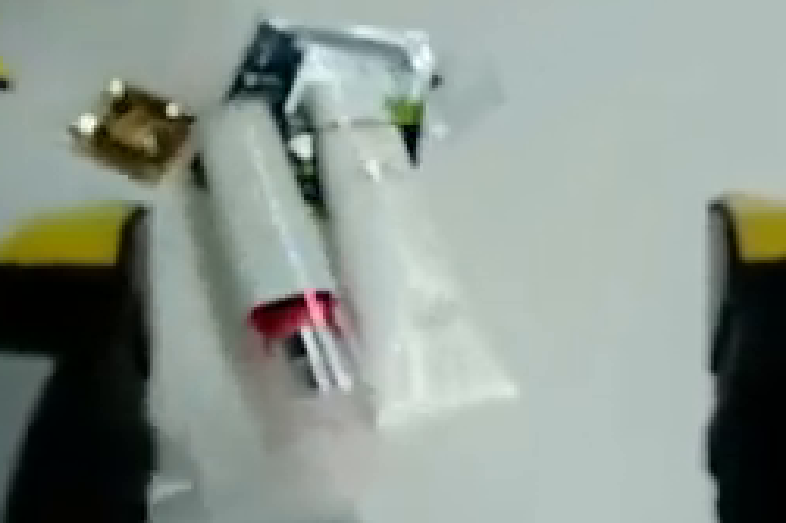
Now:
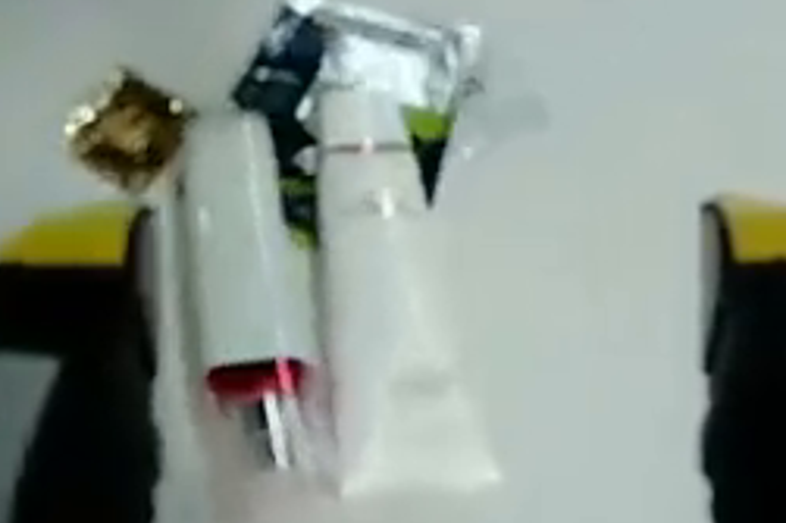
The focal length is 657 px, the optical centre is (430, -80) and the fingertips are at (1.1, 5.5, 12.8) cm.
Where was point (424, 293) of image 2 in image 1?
[425, 241]
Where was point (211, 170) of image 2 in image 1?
[228, 147]
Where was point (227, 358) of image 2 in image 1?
[267, 296]
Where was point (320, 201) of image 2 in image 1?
[324, 174]
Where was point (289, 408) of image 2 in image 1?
[324, 340]
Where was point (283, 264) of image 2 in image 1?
[304, 218]
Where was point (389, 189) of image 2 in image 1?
[376, 160]
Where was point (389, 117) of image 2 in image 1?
[370, 105]
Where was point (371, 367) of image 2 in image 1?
[390, 310]
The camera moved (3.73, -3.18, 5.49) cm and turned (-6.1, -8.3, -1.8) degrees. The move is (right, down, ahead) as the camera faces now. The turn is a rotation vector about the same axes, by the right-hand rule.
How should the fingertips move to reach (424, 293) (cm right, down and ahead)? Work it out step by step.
Same point in image 1: (425, 241)
Lens distortion: too large to triangulate
Estimated depth ≈ 23.2 cm
Right of the camera ≈ -0.2 cm
Down from the camera ≈ 14.9 cm
Offset = (right, down, depth) - fingertips = (-0.2, 14.9, 23.2) - (1.1, 5.5, 12.8) = (-1.3, 9.4, 10.4) cm
If I closed now, would that point be between the fingertips? no
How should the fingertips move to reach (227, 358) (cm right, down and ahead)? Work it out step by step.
Same point in image 1: (267, 296)
Lens distortion: too large to triangulate
Estimated depth ≈ 18.2 cm
Right of the camera ≈ -7.0 cm
Down from the camera ≈ 15.2 cm
Offset = (right, down, depth) - fingertips = (-7.0, 15.2, 18.2) - (1.1, 5.5, 12.8) = (-8.1, 9.7, 5.4) cm
If I closed now, would that point be between the fingertips? no
